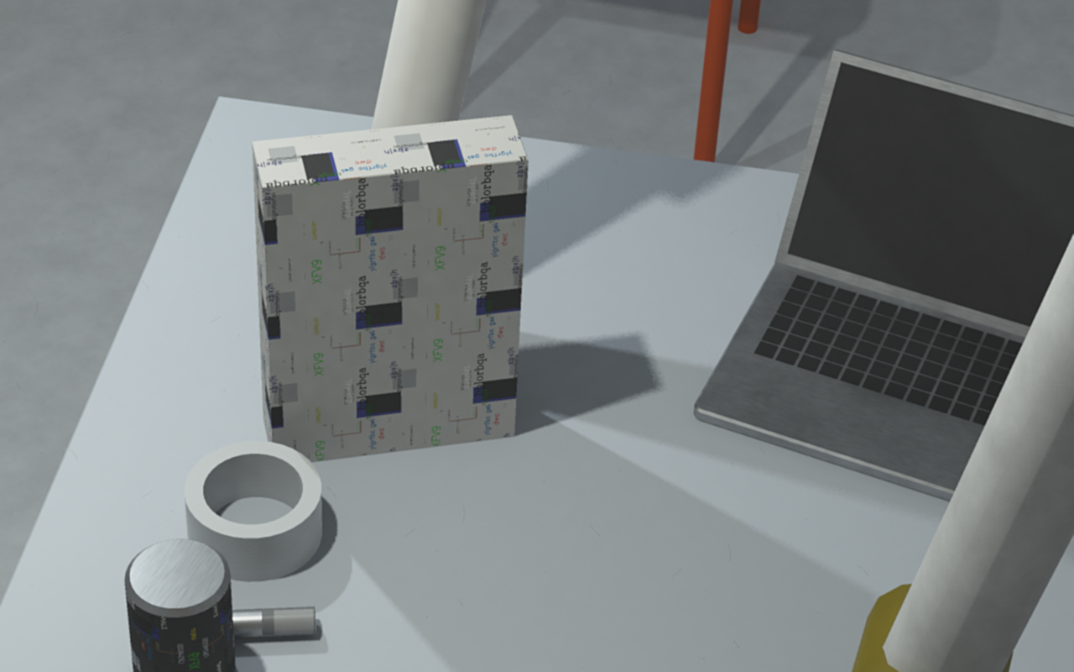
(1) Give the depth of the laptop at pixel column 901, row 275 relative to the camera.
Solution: around 2.19 metres
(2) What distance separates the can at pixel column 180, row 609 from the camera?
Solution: around 1.76 metres
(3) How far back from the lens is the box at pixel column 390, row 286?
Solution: around 1.92 metres
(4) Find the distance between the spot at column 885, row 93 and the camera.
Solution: around 2.18 metres
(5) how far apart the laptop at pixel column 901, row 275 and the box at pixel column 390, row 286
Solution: around 0.50 metres
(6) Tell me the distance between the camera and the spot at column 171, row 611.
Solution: around 1.76 metres
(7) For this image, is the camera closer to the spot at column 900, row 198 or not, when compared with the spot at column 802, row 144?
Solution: yes
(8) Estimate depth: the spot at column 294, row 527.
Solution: around 1.91 metres
